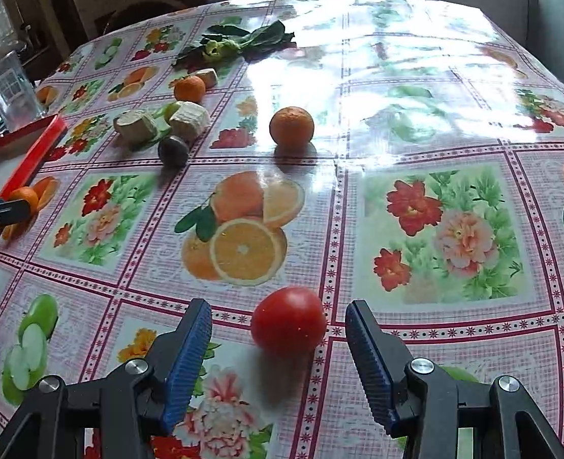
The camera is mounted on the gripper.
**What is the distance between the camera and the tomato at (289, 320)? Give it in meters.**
0.126

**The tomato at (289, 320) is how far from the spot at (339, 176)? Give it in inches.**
4.6

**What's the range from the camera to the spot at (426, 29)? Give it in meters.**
0.329

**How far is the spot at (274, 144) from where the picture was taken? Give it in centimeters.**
24.4

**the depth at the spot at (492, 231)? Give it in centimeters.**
14.8

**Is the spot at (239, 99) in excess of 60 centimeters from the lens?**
No

